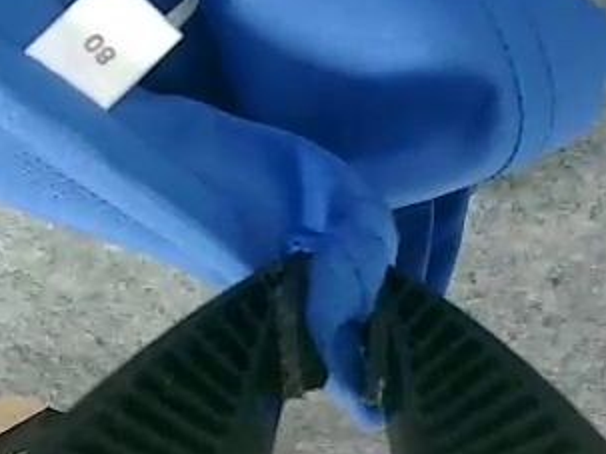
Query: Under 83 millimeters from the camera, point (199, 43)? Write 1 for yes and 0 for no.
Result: 0
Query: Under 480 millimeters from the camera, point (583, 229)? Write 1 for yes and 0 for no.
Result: 1
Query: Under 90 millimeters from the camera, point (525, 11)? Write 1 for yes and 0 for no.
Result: 0
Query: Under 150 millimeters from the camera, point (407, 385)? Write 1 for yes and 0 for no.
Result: 1
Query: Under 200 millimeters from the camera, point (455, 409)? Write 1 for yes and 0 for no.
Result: 1
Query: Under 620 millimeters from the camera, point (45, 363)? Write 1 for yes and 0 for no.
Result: 1
